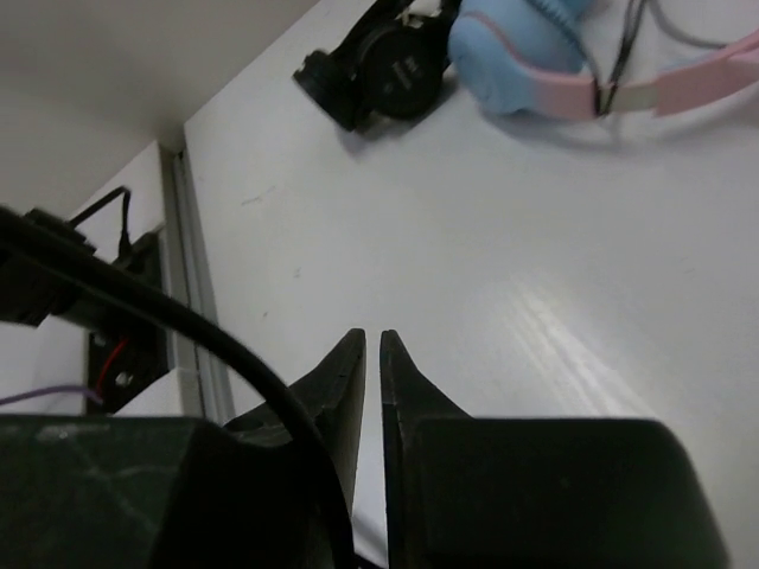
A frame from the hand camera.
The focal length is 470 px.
If I draw an arrow from the padded ear cup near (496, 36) to the gripper, does it point left or right?
Answer: left
Do you disagree or agree: the gripper isn't to the right of the padded ear cup in the wrist camera image.
Answer: agree
